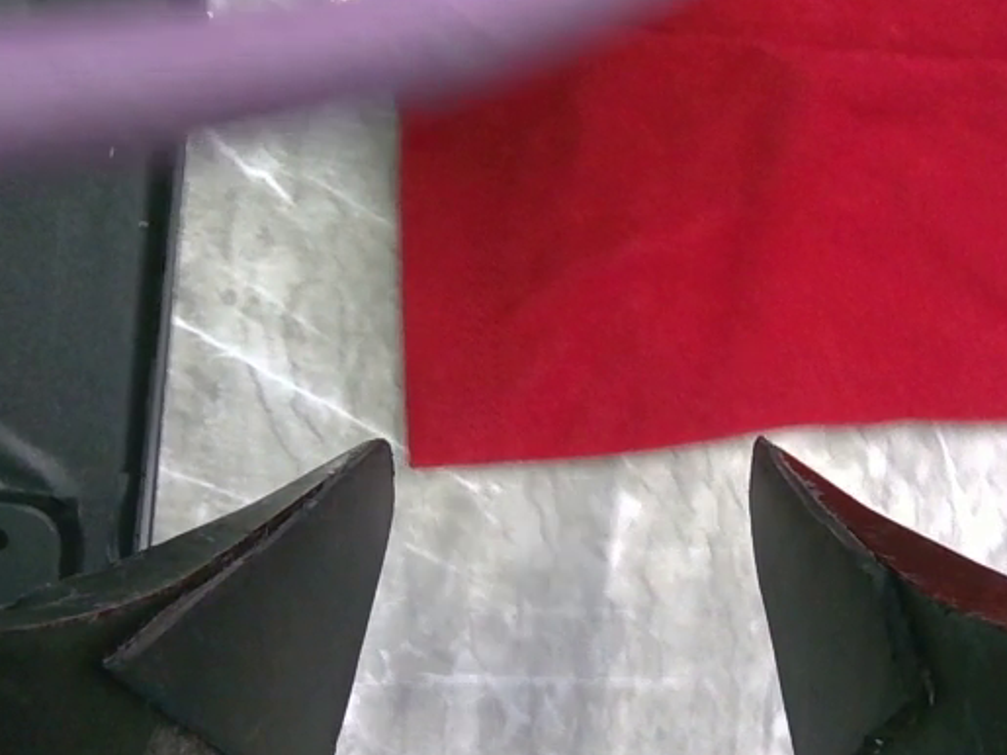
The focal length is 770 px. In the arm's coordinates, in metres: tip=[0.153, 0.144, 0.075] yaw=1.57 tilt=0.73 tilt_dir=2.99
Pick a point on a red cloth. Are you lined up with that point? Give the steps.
Red cloth: at (888, 182)
Spot straight below the gripper: (546, 395)
Gap right in the picture ≈ 0.098 m
Gap up in the picture ≈ 0.058 m
Picture right, in the arm's axes = (cos(yaw), sin(yaw)) = (cos(1.57), sin(1.57)) = (0.001, 1.000)
Picture up, in the arm's axes = (-sin(yaw), cos(yaw)) = (-1.000, 0.001)
Move = gap right * picture right + gap up * picture up = 0.098 * (0.001, 1.000) + 0.058 * (-1.000, 0.001) = (-0.058, 0.098) m
New position = tip + move = (0.153, 0.144) + (-0.058, 0.098) = (0.095, 0.242) m
Length of the move = sqrt((-0.058)^2 + 0.098^2) = 0.114 m
Lined up (within 0.02 m)? 0.114 >= 0.02, so no
